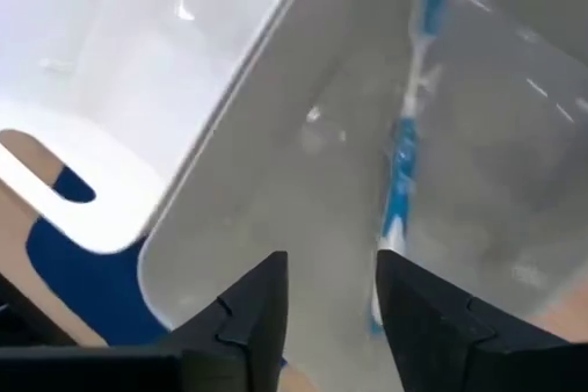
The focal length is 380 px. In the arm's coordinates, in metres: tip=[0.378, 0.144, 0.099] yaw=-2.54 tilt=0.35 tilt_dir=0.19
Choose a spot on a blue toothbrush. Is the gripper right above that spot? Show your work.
Blue toothbrush: at (397, 189)
Going straight down, the gripper lands at: (382, 204)
Gap right in the picture ≈ 0.008 m
Gap up in the picture ≈ 0.009 m
Picture right, in the arm's axes = (cos(yaw), sin(yaw)) = (cos(-2.54), sin(-2.54)) = (-0.824, -0.566)
Picture up, in the arm's axes = (-sin(yaw), cos(yaw)) = (0.566, -0.824)
Move = gap right · picture right + gap up · picture up = 0.008 · (-0.824, -0.566) + 0.009 · (0.566, -0.824) = (-0.001, -0.012) m
New position = tip + move = (0.378, 0.144) + (-0.001, -0.012) = (0.377, 0.132) m
Distance to move = √((-0.001)² + (-0.012)²) = 0.012 m
Lined up (within 0.02 m)? 0.012 < 0.02, so yes
